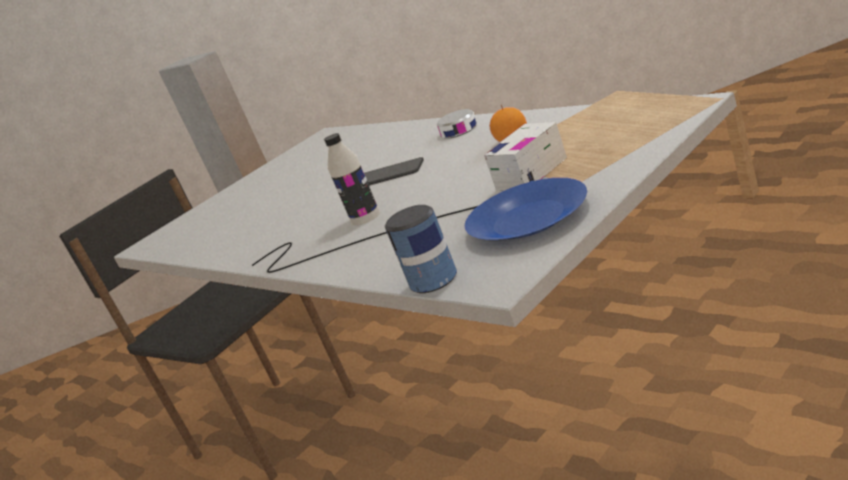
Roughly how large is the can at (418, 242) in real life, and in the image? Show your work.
True span ≈ 12.5 cm
Opposite edges: (405, 208), (437, 289)
Span in the image = sqrt((437 - 405)^2 + (289 - 208)^2) = 87 px
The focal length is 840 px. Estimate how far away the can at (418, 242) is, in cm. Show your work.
Distance from the camera = focal length * true span / span in the image = 840 * 12.5 / 87 = 120.7 cm
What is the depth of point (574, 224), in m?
1.230
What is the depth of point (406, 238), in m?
1.160
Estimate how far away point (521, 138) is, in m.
1.436
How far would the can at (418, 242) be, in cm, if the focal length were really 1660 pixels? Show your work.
Distance from the camera = focal length * true span / span in the image = 1660 * 12.5 / 87 = 238.5 cm
